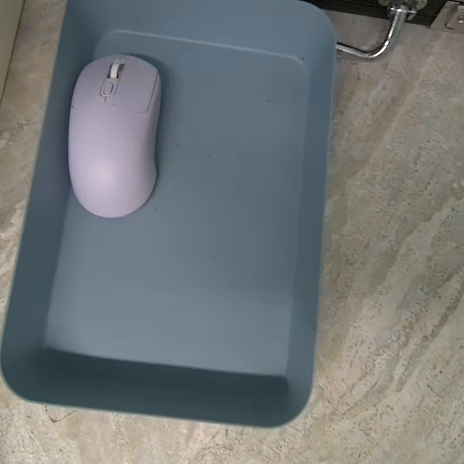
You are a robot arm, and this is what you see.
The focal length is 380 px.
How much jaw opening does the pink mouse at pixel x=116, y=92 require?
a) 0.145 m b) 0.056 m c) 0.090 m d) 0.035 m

b)

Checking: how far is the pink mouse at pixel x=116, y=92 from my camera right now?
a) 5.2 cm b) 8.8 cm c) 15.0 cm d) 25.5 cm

d)

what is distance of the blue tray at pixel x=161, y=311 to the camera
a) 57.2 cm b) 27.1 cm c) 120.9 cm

b)

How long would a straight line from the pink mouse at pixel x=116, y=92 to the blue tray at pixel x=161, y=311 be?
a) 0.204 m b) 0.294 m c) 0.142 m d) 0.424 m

c)

